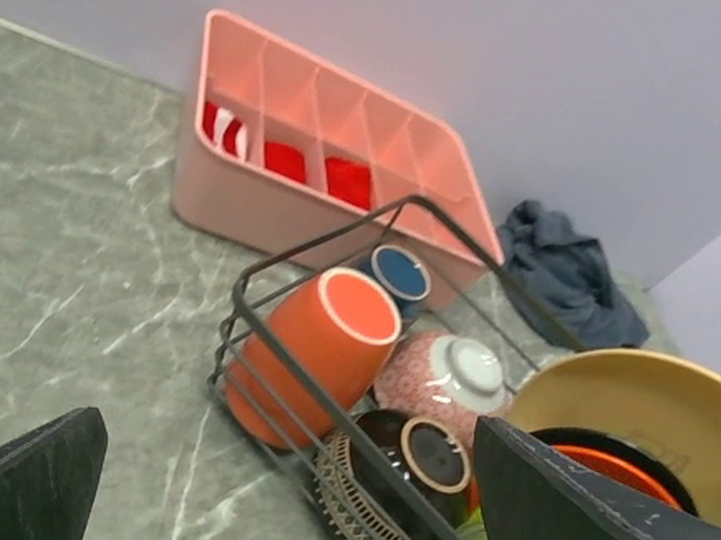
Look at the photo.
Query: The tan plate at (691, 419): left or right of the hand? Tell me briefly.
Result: Easy: right.
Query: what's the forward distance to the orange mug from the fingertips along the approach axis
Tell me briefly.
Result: 0.162 m more.
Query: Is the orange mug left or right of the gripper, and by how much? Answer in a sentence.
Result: I'd say 0.018 m to the right.
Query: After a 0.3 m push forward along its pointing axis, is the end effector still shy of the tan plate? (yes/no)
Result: No
